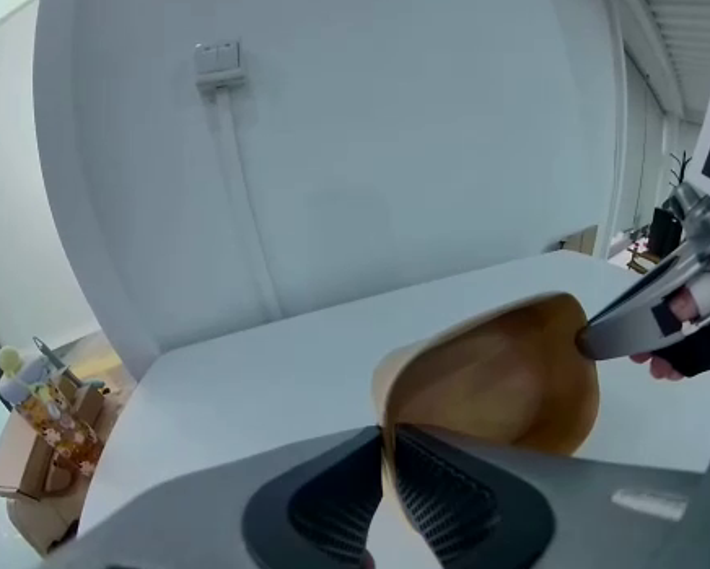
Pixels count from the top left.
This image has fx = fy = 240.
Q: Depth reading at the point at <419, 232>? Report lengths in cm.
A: 60
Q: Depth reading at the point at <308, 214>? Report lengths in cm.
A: 50
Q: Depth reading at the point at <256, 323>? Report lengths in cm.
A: 53
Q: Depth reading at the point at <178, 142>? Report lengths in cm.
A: 36
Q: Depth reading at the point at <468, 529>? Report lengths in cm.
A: 5
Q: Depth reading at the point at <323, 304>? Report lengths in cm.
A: 57
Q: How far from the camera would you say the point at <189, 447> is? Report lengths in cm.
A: 25
